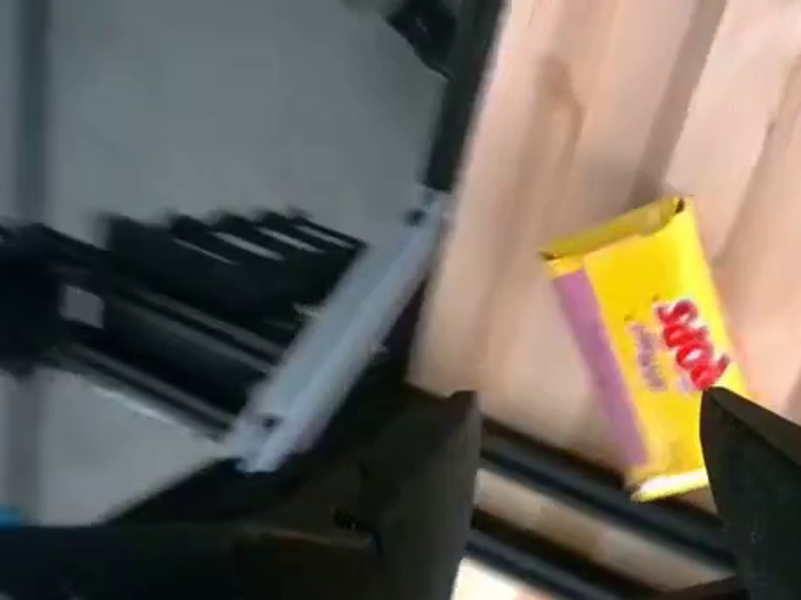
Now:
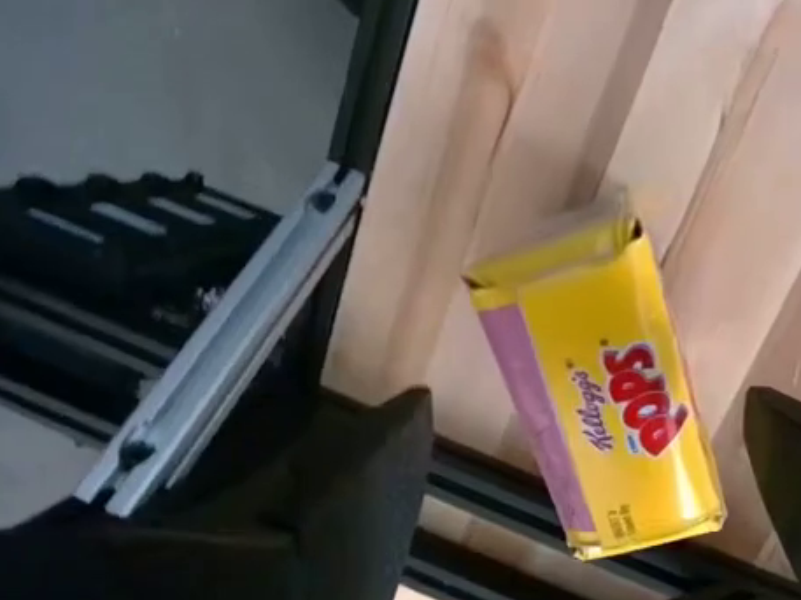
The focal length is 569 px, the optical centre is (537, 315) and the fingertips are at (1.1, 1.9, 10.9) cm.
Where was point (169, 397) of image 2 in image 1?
[288, 381]
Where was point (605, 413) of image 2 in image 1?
[659, 359]
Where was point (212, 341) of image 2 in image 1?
[325, 335]
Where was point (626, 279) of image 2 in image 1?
[672, 244]
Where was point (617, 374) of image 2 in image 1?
[668, 325]
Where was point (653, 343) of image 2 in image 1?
[697, 299]
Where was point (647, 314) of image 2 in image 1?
[690, 274]
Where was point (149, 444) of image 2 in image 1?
[277, 415]
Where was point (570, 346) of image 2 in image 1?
[628, 303]
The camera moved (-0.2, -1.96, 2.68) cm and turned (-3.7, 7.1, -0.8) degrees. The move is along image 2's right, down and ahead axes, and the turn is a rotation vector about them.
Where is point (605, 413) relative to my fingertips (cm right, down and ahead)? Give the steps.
Match in image 1: (659, 359)
Lens distortion: small
Corrected for the turn = (659, 359) rotated by (3.7, -7.1, 0.8) degrees = (586, 323)
Shift in y = 323 - 413 = -90 px
Pixels from centre = 323 - 315 = 8 px
Depth = (focal length * move down - pixels from centre * move ahead) / shift = (569 * (-1.96) - 8 * 2.68) / (-90) = (-1115.24 - 21.44) / (-90) = -1136.68 / (-90) = 12.6 cm
Right of the camera = (x - centre x) * depth / focal length = (605 - 537) * 12.6 / 569 = 1.5 cm
Down from the camera = (y - centre y) * depth / focal length = (413 - 315) * 12.6 / 569 = 2.2 cm
Offset = (right, down, depth) - fingertips = (1.5, 2.2, 12.6) - (1.1, 1.9, 10.9) = (0.4, 0.3, 1.7) cm
Between the fingers? no
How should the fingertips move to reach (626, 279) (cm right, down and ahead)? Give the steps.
Match in image 1: (672, 244)
Lens distortion: small
Corrected for the turn = (672, 244) rotated by (3.7, -7.1, 0.8) degrees = (601, 210)
Shift in y = 210 - 279 = -69 px
Pixels from centre = 210 - 315 = -105 px
Depth = (focal length * move down - pixels from centre * move ahead) / shift = (569 * (-1.96) - (-105) * 2.68) / (-69) = (-1115.24 - (-281.4)) / (-69) = -833.84 / (-69) = 12.1 cm
Right of the camera = (x - centre x) * depth / focal length = (626 - 537) * 12.1 / 569 = 1.9 cm
Down from the camera = (y - centre y) * depth / focal length = (279 - 315) * 12.1 / 569 = -0.8 cm
Offset = (right, down, depth) - fingertips = (1.9, -0.8, 12.1) - (1.1, 1.9, 10.9) = (0.8, -2.7, 1.2) cm
Between the fingers? no
